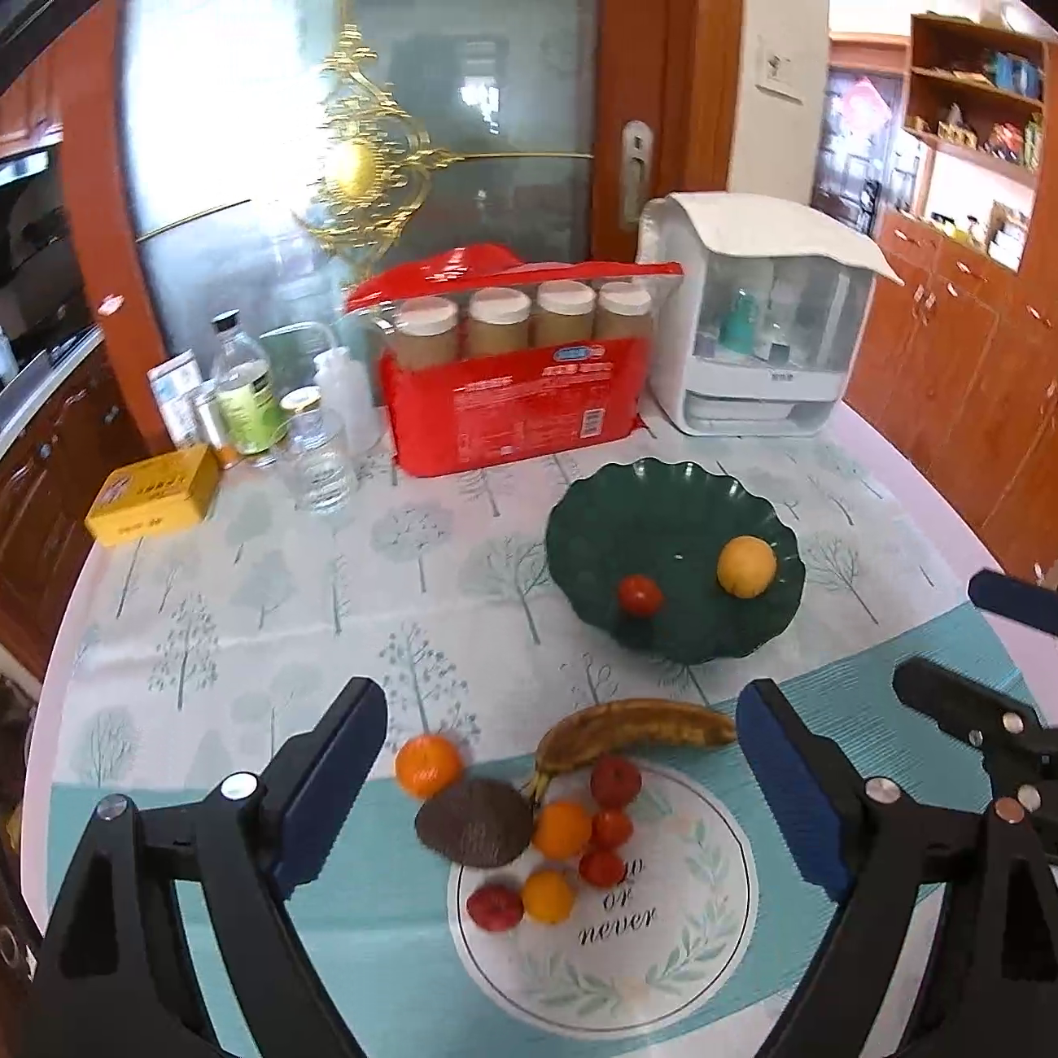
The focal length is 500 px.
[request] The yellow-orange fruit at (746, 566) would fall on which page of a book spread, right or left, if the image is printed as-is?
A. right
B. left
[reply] A. right
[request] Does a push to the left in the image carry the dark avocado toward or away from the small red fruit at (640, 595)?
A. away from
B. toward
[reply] A. away from
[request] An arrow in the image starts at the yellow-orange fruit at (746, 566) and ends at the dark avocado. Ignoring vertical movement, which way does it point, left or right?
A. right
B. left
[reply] B. left
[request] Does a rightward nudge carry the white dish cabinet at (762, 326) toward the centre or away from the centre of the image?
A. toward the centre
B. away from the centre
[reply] B. away from the centre
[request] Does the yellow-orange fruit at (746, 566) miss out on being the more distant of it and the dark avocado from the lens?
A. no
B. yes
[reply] A. no
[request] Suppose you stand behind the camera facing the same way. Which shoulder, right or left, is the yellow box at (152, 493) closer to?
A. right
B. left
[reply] B. left
